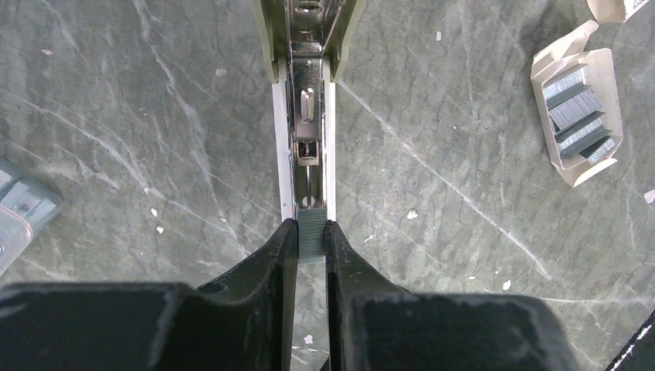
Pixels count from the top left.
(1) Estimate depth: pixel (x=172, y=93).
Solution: about 6.3 inches
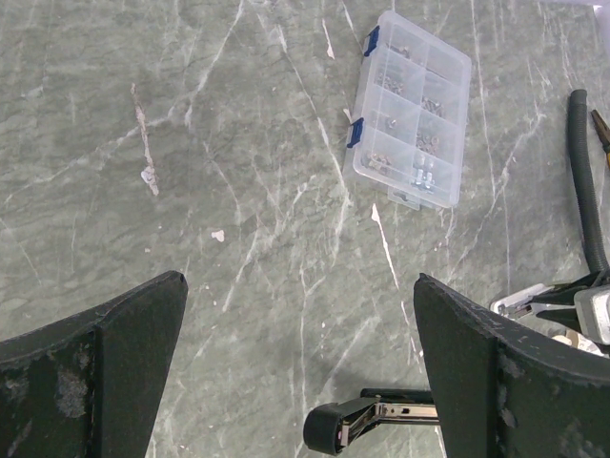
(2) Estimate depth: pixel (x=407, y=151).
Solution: about 17.6 inches
